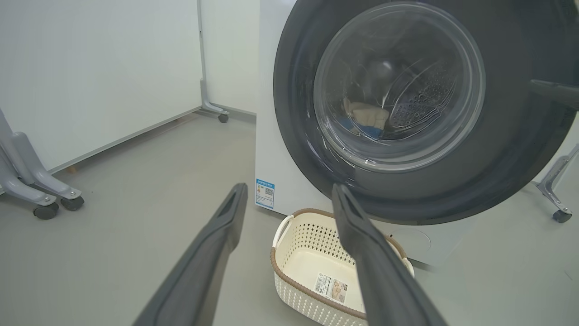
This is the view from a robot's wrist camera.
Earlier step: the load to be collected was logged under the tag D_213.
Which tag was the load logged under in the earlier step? The load was logged under the tag D_213.
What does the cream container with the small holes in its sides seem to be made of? It seems to be made of plastic.
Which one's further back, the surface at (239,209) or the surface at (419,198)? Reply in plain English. The surface at (419,198) is the farther one.
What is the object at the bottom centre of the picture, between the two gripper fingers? It is a cream laundry basket with a brown rim.
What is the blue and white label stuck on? It is stuck on the lower front of the washing machine.
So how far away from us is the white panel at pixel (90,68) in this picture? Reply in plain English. Its depth is about 82.2 cm.
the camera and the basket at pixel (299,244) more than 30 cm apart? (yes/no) yes
